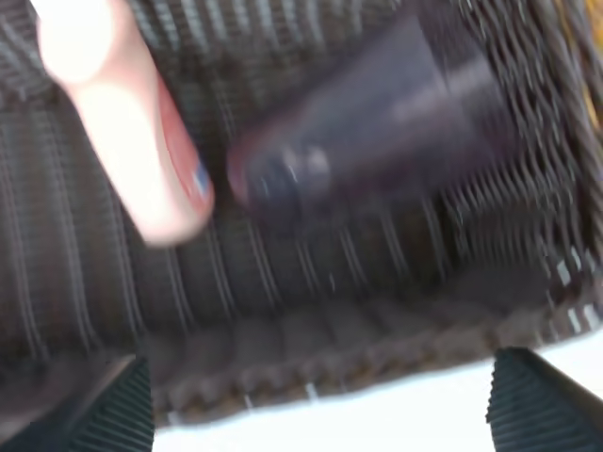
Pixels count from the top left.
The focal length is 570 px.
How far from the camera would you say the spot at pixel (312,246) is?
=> Roughly 28.0 cm
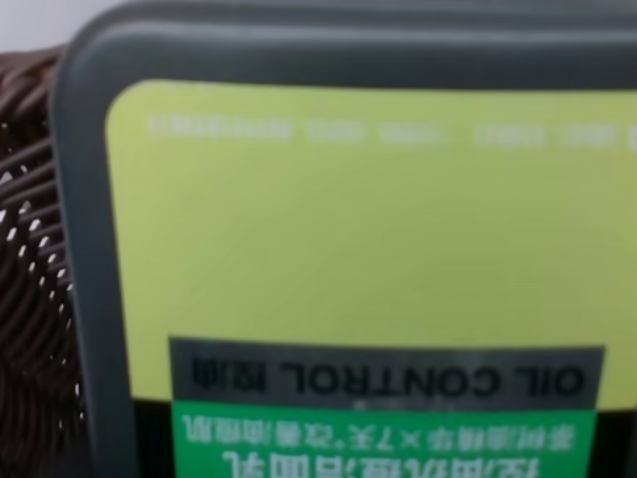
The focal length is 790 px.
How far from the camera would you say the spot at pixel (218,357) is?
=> Roughly 8.3 cm
